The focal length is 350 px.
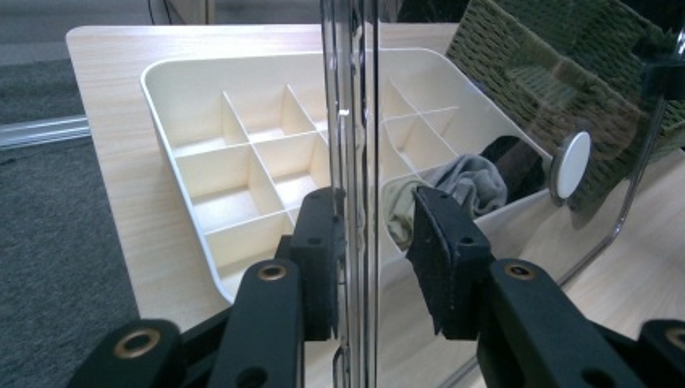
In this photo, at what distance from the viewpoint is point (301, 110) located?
0.30 metres

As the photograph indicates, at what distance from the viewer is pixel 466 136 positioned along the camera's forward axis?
368 mm

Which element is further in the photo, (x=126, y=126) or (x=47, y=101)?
(x=47, y=101)

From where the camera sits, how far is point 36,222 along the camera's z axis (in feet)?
2.77

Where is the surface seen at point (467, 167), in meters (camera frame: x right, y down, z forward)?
(0.101, -0.021, 0.279)

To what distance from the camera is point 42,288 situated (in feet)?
2.51

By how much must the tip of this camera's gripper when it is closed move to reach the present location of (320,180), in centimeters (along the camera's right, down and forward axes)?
(-2.9, -1.8, 18.8)

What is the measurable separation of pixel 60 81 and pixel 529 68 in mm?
1376

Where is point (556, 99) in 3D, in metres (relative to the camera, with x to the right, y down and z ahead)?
(0.231, -0.101, 0.373)

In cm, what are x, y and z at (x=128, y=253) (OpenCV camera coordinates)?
(-14.2, 4.0, 23.2)

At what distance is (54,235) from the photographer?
2.747 feet

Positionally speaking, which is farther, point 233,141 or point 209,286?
point 233,141

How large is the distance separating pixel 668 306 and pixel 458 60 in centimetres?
35.3

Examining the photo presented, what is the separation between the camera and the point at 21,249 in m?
0.80

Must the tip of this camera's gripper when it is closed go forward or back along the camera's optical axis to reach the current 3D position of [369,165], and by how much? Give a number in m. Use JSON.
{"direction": "back", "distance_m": 0.038}

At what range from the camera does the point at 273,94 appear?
0.31m

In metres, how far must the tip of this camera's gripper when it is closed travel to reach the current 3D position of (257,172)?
0.16

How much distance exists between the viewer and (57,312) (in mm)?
745

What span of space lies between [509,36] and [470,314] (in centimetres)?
41.5

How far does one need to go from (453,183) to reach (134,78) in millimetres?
311

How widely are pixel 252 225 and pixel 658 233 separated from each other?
47.6 centimetres

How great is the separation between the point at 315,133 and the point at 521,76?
10.57 inches

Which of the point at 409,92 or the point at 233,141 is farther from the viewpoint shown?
the point at 409,92

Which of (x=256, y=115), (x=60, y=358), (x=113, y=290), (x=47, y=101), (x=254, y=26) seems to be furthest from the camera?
(x=47, y=101)

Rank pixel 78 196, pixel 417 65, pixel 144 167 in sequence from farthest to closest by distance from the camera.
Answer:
pixel 78 196 → pixel 417 65 → pixel 144 167

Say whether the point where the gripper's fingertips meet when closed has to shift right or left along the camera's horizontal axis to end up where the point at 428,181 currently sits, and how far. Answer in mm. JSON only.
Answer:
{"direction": "right", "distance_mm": 60}

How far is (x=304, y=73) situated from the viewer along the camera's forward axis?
313mm
